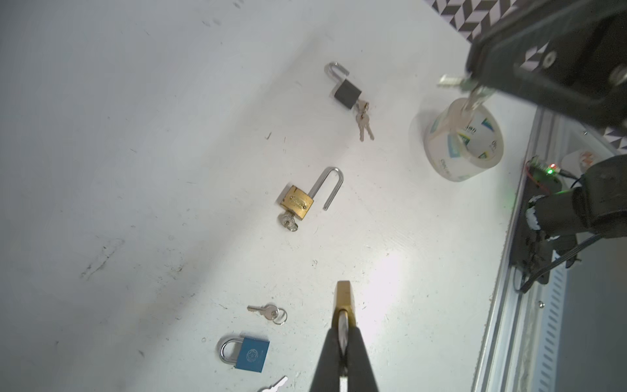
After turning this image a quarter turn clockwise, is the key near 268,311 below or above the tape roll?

Above.

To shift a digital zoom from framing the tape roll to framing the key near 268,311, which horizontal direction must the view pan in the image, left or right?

Left.

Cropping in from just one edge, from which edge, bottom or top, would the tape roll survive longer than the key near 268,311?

Bottom.

